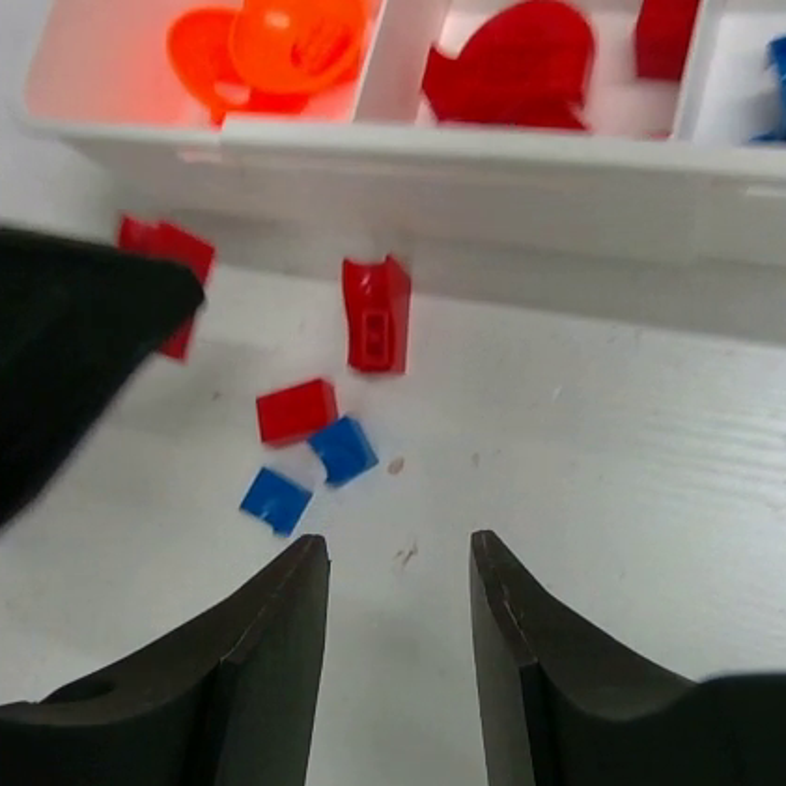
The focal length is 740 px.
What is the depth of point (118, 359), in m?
0.162
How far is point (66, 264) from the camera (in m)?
0.149
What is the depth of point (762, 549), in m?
0.188
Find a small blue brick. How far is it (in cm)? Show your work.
Position in the image: (342, 449)
Edges: (330, 426), (355, 476)
Apparent span = sqrt((355 - 330)**2 + (476 - 426)**2) = 56 px
Actual span ~ 1.7 cm
Distance = focal length * actual span / apparent span = 740 * 1.7 / 56 = 22.5 cm
